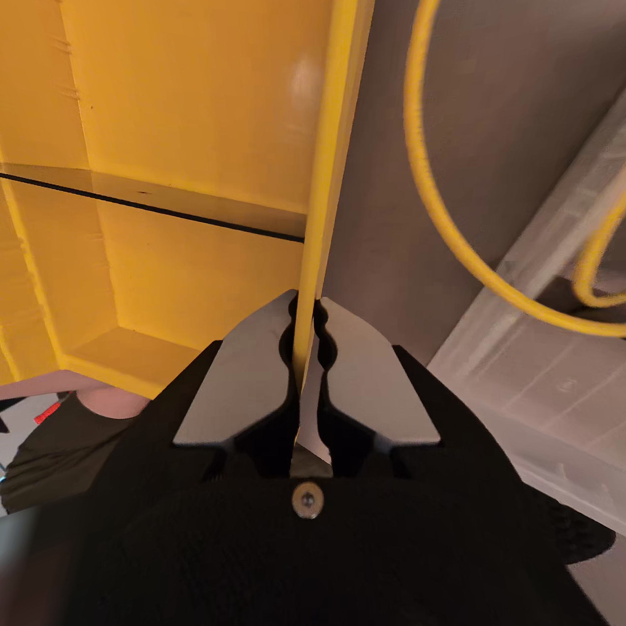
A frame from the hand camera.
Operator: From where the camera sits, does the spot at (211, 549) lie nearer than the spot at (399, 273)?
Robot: Yes
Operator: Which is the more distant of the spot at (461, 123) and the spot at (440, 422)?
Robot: The spot at (461, 123)
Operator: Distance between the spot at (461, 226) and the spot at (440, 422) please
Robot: ~18.2 cm
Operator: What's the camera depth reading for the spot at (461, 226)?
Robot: ~20.4 cm
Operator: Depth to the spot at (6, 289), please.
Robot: ~16.8 cm
